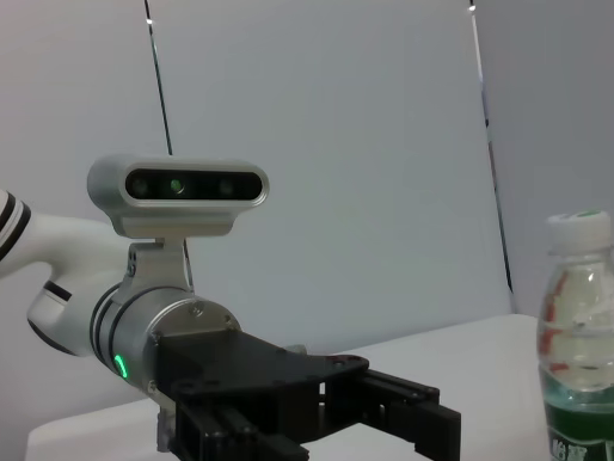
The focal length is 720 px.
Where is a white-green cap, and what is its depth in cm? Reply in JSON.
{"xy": [582, 233], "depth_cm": 36.9}
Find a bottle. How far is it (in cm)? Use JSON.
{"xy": [597, 354], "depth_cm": 35.9}
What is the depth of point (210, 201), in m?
0.35
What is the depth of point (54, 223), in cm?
47.9
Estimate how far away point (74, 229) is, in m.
0.48
